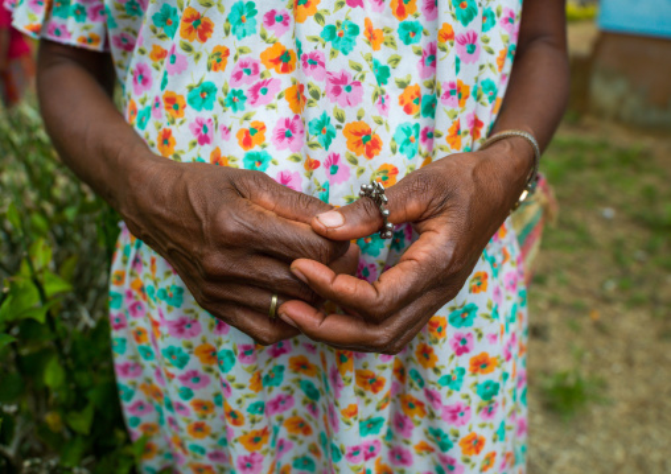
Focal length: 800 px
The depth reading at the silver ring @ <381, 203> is 551 millimetres.
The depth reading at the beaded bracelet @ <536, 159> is 653 millimetres.
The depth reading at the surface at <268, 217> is 554 millimetres.
